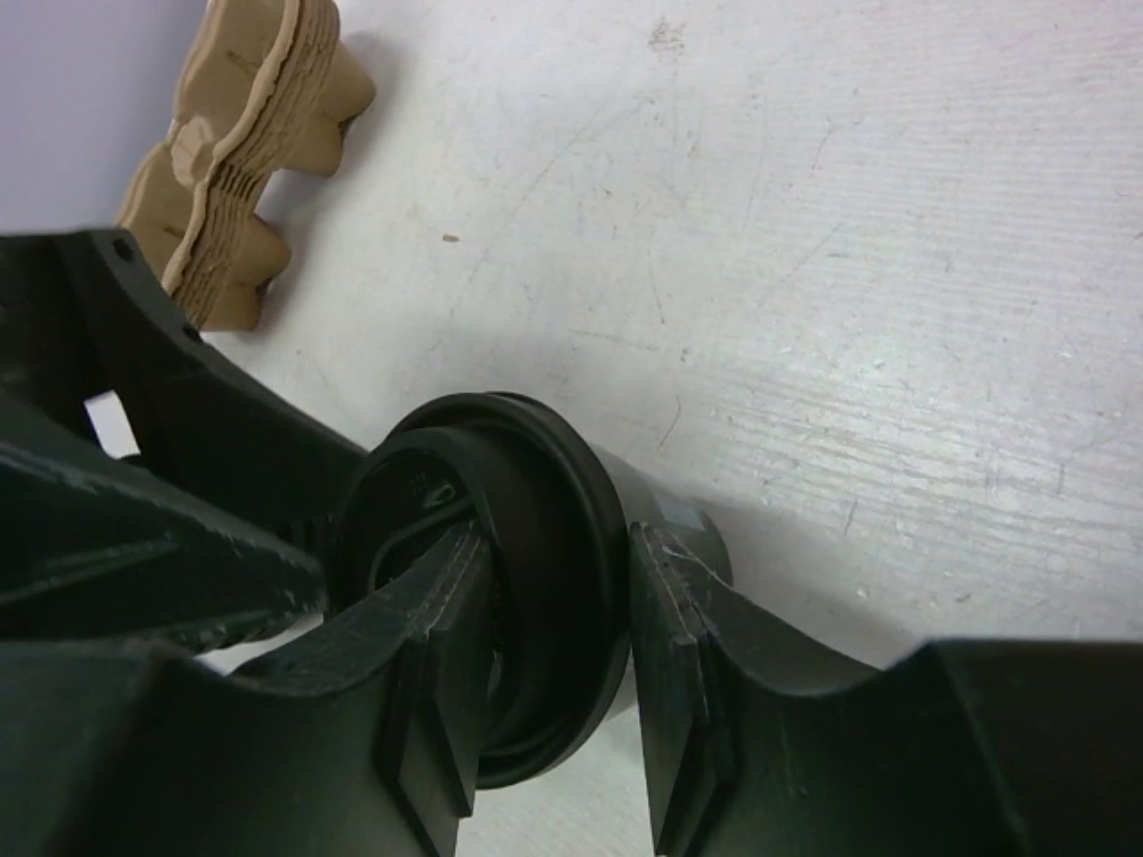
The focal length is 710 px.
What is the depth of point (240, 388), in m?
0.213
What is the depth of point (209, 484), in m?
0.220
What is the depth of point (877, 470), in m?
0.204
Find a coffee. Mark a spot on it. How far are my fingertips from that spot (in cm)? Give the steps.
Where the fingertips would meet: pixel (553, 514), depth ≈ 14.9 cm
Coffee: pixel (536, 511), depth ≈ 14.1 cm
Ahead = object depth − fingertip depth = 14.1 − 14.9 = -0.8 cm
Right of the fingertips ≈ -0.3 cm
Down from the fingertips ≈ -0.2 cm
Total distance = √(ahead² + right² + down²) = √((-0.8)² + (-0.3)² + (-0.2)²) = 0.9 cm
